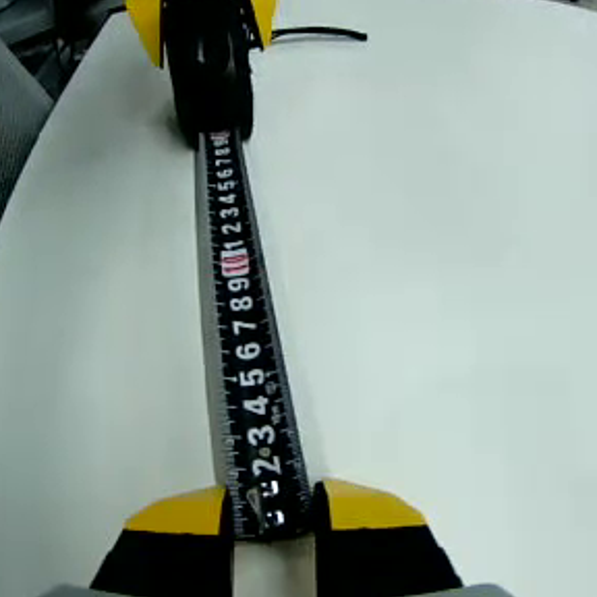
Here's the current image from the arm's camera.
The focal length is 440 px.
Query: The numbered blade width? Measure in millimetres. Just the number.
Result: 24
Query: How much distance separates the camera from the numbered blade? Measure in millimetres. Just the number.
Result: 120
